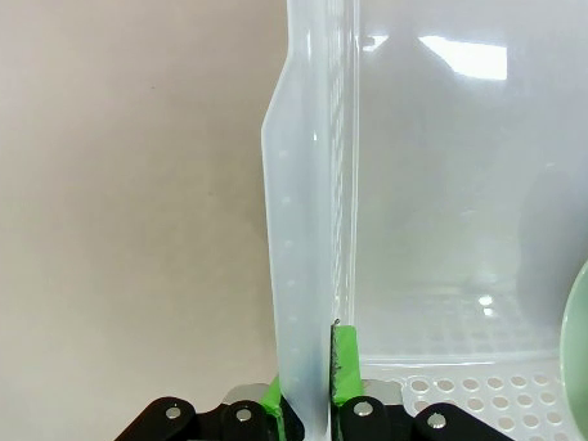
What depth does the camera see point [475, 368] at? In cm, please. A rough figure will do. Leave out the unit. 22
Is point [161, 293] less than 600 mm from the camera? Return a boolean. true
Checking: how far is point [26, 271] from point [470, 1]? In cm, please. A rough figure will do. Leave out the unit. 27
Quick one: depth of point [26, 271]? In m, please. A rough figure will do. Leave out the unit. 0.25
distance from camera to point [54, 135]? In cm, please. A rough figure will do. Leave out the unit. 21
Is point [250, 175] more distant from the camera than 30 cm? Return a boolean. false
